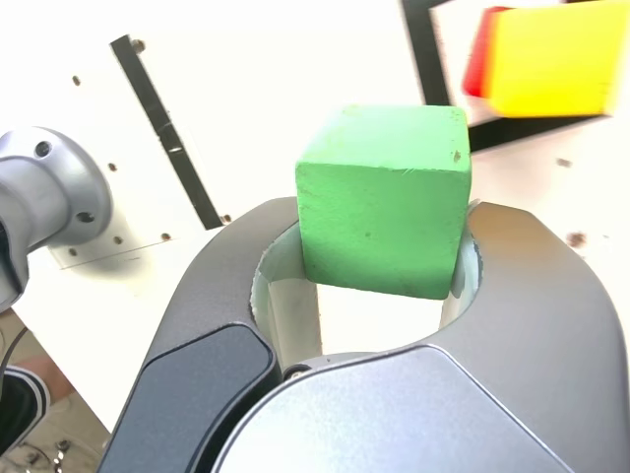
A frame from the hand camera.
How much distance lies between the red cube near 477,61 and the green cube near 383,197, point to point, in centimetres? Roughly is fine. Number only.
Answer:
14
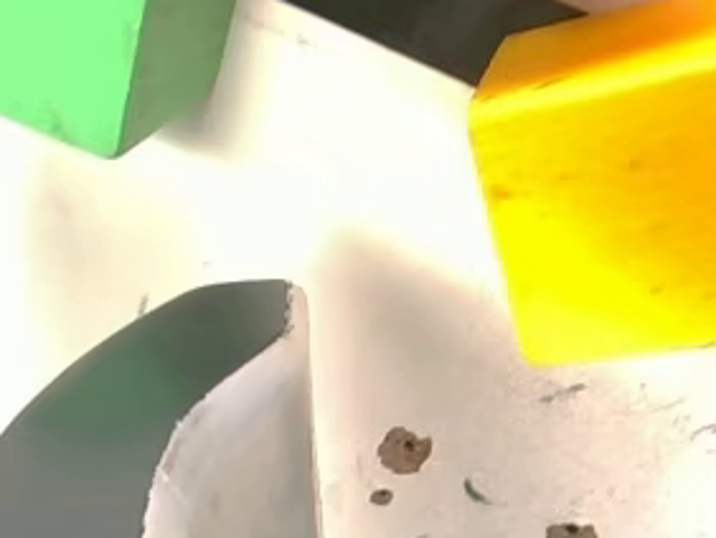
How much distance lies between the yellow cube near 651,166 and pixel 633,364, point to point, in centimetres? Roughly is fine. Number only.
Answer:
7
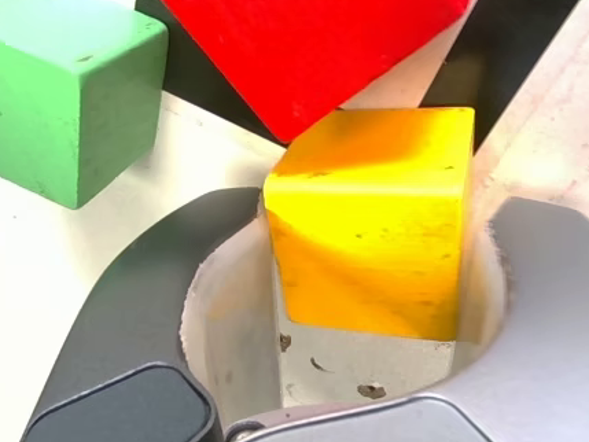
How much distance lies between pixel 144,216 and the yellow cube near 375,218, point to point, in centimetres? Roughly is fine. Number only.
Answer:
10
